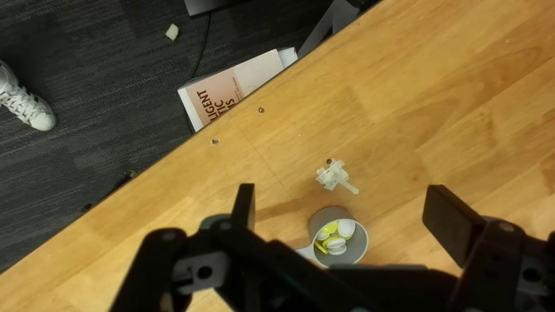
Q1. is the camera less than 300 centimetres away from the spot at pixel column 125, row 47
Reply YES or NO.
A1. YES.

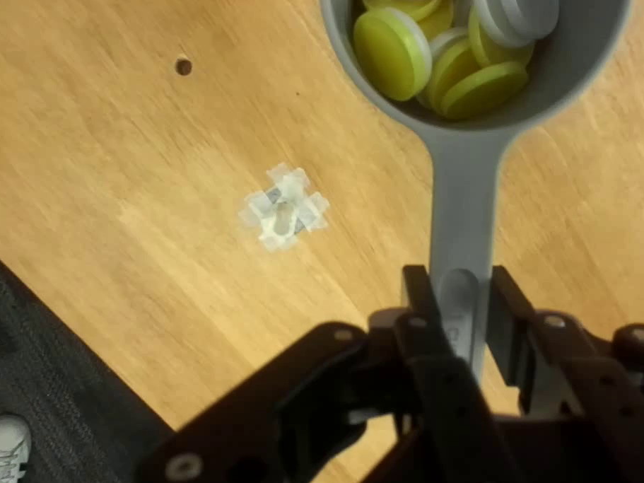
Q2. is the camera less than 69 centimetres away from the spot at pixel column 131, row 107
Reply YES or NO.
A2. YES.

